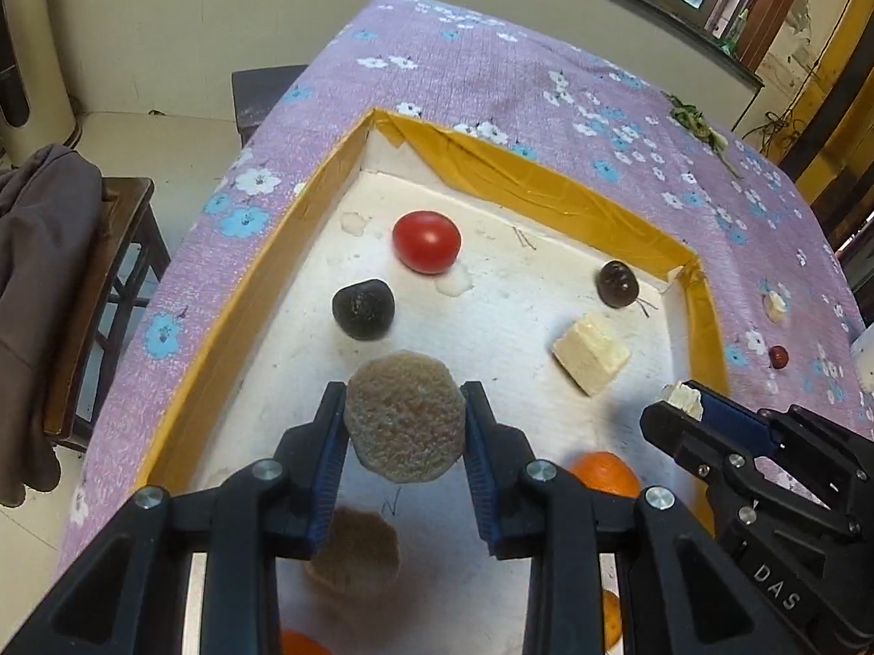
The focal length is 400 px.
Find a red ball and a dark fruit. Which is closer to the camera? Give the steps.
Red ball: at (428, 240), depth ≈ 18.2 cm
Dark fruit: at (362, 308), depth ≈ 16.0 cm
Depths: 16.0 < 18.2
Closer to the camera: dark fruit
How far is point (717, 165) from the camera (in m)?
0.41
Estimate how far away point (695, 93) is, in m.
1.00
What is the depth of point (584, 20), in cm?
92.3
